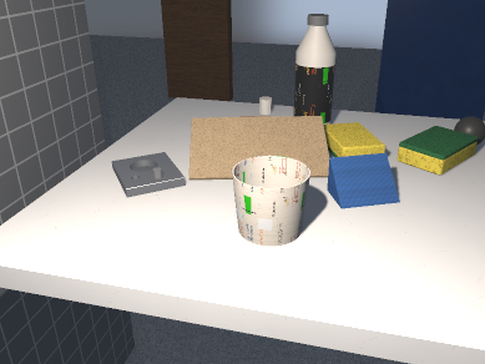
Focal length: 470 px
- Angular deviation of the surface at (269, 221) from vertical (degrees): 5
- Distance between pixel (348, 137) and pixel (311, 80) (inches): 4.4
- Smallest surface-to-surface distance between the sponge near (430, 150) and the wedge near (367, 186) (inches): 2.8
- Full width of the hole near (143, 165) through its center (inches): 1.4
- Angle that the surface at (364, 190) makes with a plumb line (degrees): 48
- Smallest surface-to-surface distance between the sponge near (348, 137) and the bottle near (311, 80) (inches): 1.2
